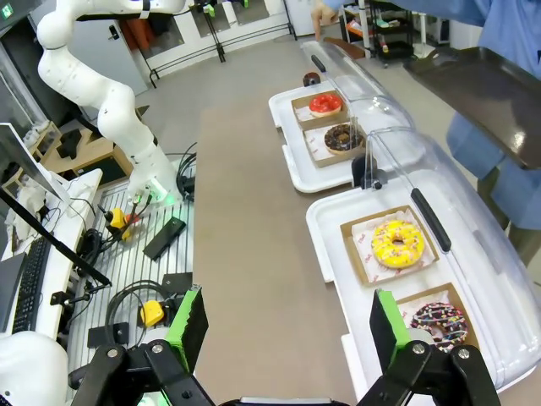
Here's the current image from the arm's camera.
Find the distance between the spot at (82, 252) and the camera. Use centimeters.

93.2

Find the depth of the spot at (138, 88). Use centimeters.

373.9

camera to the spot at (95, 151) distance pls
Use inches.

92.4

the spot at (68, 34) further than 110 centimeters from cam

nope

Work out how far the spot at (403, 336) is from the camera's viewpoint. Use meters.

0.093

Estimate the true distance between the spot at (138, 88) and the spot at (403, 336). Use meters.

4.457

